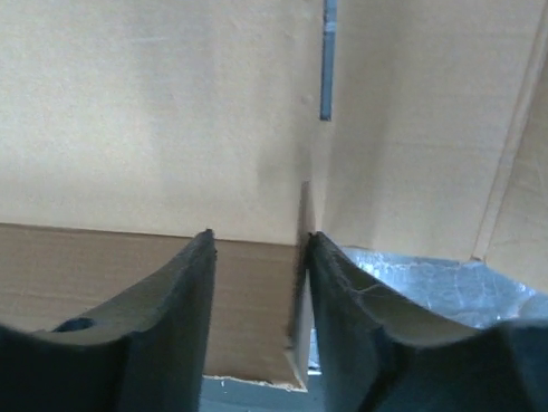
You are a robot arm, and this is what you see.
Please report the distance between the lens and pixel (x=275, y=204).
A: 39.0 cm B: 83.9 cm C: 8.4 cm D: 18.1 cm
D
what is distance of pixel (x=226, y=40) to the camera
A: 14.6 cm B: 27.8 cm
A
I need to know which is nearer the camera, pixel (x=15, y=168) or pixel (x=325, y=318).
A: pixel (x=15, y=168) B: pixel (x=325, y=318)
B
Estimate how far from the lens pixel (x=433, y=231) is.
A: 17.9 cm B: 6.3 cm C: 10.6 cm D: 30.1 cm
A
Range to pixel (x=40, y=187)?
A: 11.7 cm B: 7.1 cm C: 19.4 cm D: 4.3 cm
C
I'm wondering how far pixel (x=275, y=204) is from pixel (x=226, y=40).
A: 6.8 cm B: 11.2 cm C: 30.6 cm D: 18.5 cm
A
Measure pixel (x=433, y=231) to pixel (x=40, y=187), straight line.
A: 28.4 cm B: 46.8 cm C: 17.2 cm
C
